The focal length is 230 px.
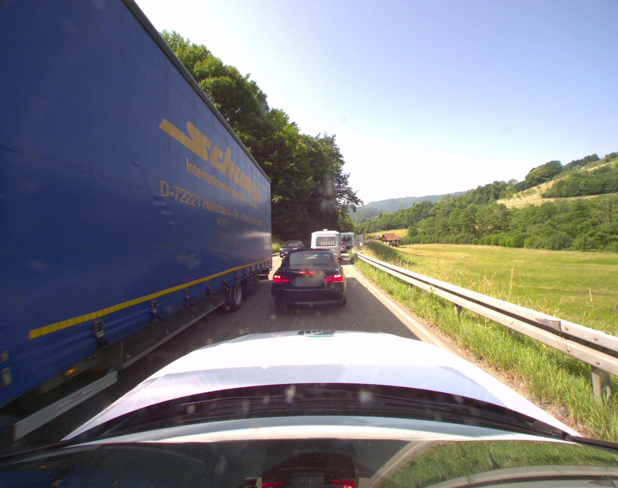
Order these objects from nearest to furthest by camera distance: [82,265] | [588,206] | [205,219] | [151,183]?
[82,265], [151,183], [205,219], [588,206]

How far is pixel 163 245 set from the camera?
275 centimetres

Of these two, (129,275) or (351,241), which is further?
(351,241)

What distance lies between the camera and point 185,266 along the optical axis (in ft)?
10.4

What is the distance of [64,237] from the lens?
1855 mm

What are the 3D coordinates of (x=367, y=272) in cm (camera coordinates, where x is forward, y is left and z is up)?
(948, -223, -123)

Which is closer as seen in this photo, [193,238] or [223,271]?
[193,238]

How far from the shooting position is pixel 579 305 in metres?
21.0

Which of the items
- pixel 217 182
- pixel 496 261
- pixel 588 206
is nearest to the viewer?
pixel 217 182

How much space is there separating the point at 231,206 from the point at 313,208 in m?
36.1

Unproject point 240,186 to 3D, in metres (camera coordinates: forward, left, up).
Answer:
(5.59, 1.77, 1.33)

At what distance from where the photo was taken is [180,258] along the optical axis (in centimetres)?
304

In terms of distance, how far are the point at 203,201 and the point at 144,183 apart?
1.27m

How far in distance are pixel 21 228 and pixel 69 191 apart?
52cm

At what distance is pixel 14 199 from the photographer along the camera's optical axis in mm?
1821

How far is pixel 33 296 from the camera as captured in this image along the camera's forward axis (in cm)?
183

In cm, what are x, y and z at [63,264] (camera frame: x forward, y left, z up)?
(183, 198, -17)

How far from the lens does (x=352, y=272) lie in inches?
435

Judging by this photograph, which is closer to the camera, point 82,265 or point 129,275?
point 82,265

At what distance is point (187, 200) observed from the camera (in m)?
3.27

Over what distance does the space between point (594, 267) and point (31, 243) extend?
60.9 m

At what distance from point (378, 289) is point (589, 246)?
95.6 metres

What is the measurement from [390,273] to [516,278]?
3924 centimetres
